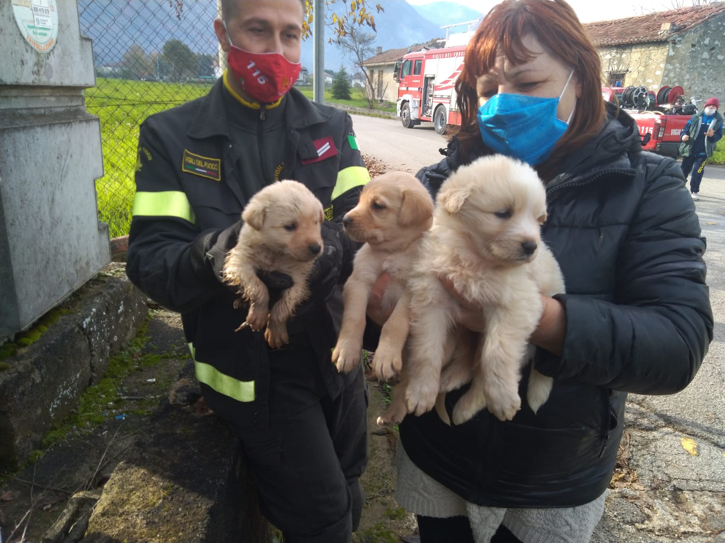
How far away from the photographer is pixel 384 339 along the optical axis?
215 centimetres

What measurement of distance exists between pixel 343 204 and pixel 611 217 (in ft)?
4.06

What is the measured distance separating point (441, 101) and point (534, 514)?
2896 cm

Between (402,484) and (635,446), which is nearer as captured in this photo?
(402,484)

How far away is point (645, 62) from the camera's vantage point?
95.5ft

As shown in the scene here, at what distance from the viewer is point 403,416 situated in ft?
7.42

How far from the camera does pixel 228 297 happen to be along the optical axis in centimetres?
228

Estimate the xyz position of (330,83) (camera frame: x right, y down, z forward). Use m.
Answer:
(-3.93, -23.23, 61.81)

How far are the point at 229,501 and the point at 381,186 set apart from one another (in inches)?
66.8

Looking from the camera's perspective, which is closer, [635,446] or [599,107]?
[599,107]

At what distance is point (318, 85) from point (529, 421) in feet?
14.6

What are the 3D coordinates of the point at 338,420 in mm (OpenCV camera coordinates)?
(-124, 781, 2627)

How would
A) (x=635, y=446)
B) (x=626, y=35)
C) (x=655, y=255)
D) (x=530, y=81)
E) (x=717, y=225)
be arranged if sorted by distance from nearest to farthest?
1. (x=655, y=255)
2. (x=530, y=81)
3. (x=635, y=446)
4. (x=717, y=225)
5. (x=626, y=35)

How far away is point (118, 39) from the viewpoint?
5527 millimetres

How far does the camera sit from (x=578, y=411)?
6.66 feet

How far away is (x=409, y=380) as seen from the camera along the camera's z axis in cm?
218

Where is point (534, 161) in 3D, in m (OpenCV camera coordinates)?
(0.82, -0.52, 2.39)

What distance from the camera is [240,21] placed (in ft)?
7.60

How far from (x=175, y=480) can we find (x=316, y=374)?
84cm

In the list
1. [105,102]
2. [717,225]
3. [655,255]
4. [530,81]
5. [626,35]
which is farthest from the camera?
[626,35]

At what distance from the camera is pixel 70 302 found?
3982mm

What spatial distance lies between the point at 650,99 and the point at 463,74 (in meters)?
22.2

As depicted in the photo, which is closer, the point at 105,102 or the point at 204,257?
the point at 204,257
